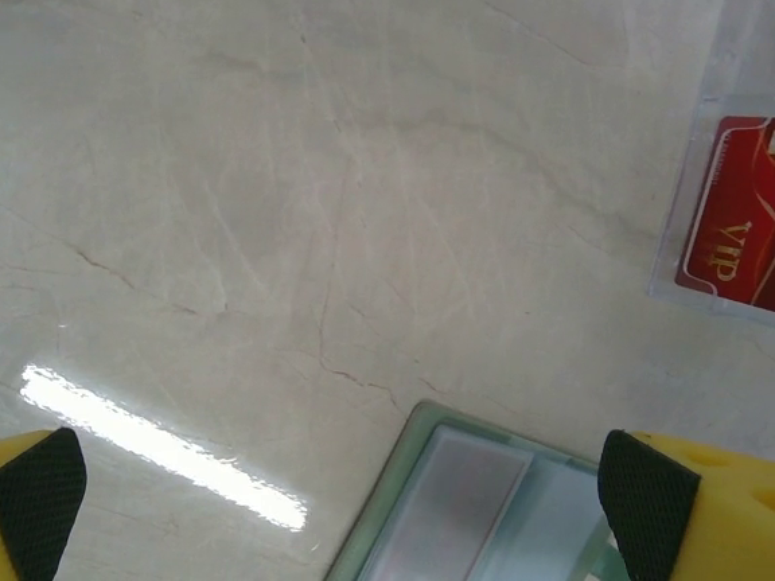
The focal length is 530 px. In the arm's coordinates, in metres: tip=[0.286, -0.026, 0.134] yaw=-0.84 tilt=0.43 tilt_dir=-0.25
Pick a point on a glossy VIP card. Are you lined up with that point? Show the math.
Glossy VIP card: pixel (728, 225)
Going straight down, the gripper lands at: (228, 290)
Gap right in the image ≈ 0.231 m
Gap up in the image ≈ 0.015 m
Image right, in the arm's axes = (cos(yaw), sin(yaw)) = (cos(-0.84), sin(-0.84)) = (0.667, -0.745)
Image up, in the arm's axes = (-sin(yaw), cos(yaw)) = (0.745, 0.667)
Move = gap right * image right + gap up * image up = 0.231 * (0.667, -0.745) + 0.015 * (0.745, 0.667) = (0.165, -0.162) m
Target = tip + move = (0.286, -0.026) + (0.165, -0.162) = (0.451, -0.188) m
Distance to move = sqrt(0.165^2 + (-0.162)^2) = 0.231 m
Lined up (within 0.02 m)? 0.231 >= 0.02, so no
